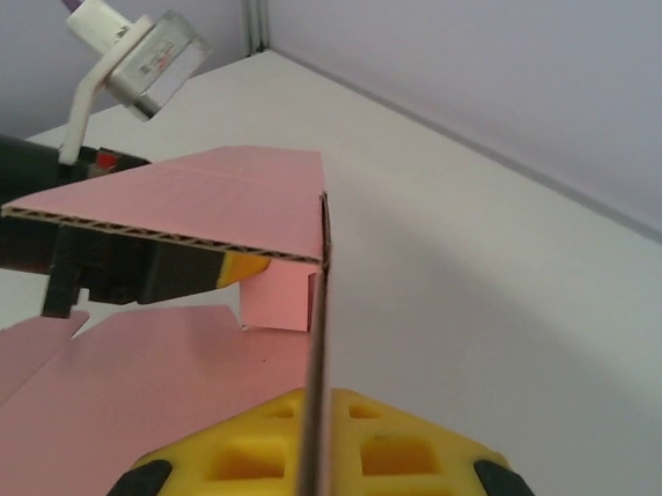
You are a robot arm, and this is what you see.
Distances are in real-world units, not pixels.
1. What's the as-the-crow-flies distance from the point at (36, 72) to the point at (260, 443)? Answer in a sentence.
My estimate is 70.8 cm.
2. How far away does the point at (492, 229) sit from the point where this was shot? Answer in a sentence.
The camera is 47.9 cm from the point at (492, 229).
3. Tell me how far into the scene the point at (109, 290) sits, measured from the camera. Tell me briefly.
Roughly 20.1 cm from the viewpoint.
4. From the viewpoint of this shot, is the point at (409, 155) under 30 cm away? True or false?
False
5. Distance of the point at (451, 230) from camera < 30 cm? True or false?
False
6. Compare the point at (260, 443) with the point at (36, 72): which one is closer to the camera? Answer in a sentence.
It's the point at (260, 443).
